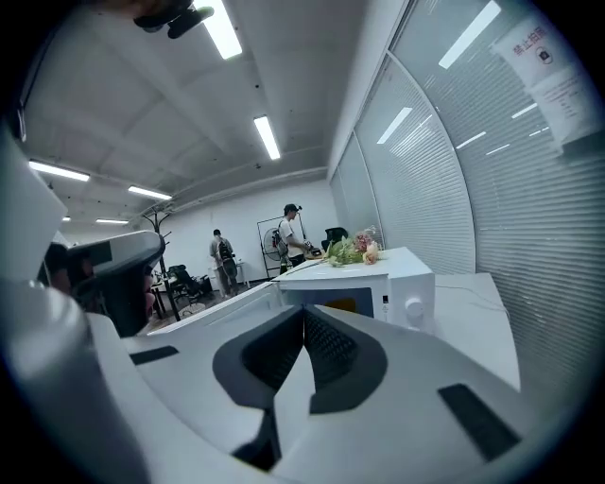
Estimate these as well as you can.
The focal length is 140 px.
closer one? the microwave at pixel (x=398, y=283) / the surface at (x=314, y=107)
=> microwave at pixel (x=398, y=283)
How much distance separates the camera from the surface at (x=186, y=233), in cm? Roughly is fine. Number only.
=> 468
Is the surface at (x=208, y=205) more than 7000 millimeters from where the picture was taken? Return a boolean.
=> false
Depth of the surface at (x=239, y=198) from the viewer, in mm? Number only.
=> 4592
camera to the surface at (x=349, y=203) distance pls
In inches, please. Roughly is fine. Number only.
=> 113
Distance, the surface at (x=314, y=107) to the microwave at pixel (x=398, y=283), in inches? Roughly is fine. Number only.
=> 146
